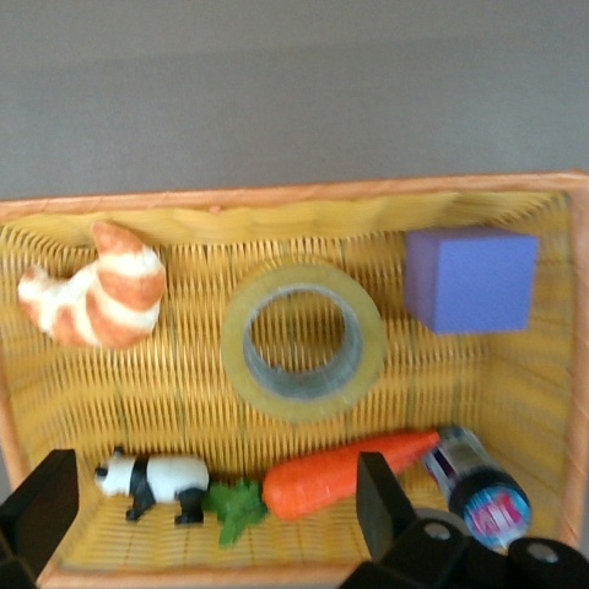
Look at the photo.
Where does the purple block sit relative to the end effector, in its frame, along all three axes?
right by 14.9 centimetres, up by 6.6 centimetres, forward by 13.6 centimetres

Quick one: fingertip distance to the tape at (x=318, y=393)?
18.2 centimetres

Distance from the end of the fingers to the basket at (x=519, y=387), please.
28.2 centimetres

